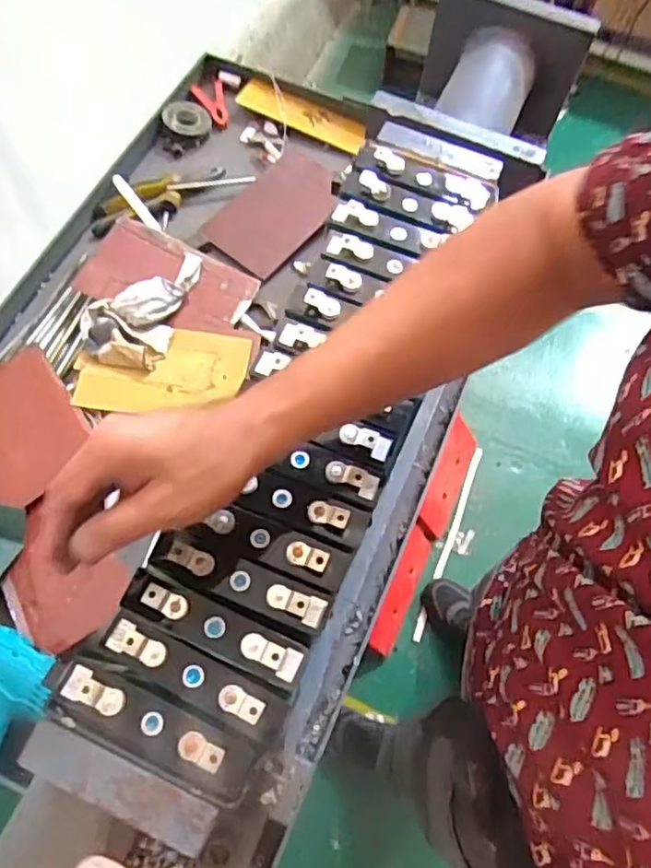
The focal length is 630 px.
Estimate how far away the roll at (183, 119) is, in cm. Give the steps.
Edge pixels: (161, 118), (211, 119)
Actual span parallel to the image plane ≈ 8.0 cm
Span in the image = √((211 - 161)² + (119 - 118)²) = 50 px
Distance from the camera = focal length · actual span / span in the image = 630 · 8.0 / 50 = 100.8 cm
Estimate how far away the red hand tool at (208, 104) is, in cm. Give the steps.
Edge pixels: (214, 79), (227, 125)
Actual span parallel to the image plane ≈ 7.9 cm
Span in the image = √((227 - 214)² + (125 - 79)²) = 48 px
Distance from the camera = focal length · actual span / span in the image = 630 · 7.9 / 48 = 103.7 cm
